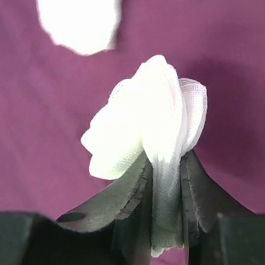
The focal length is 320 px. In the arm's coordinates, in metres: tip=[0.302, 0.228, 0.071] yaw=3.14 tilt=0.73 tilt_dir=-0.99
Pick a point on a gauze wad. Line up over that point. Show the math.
Gauze wad: at (150, 120)
Spot straight below the gripper: (204, 128)
Offset right in the picture ≈ 0.000 m
Offset up in the picture ≈ 0.021 m
Picture right, in the arm's axes = (cos(yaw), sin(yaw)) = (cos(3.14), sin(3.14)) = (-1.000, 0.002)
Picture up, in the arm's axes = (-sin(yaw), cos(yaw)) = (-0.002, -1.000)
Move = offset right × picture right + offset up × picture up = 0.000 × (-1.000, 0.002) + 0.021 × (-0.002, -1.000) = (0.000, -0.021) m
New position = tip + move = (0.302, 0.228) + (0.000, -0.021) = (0.302, 0.207) m
Distance to move = √(0.000² + (-0.021)²) = 0.021 m
Already lined up (within 0.02 m)? 0.021 ≥ 0.02, so no
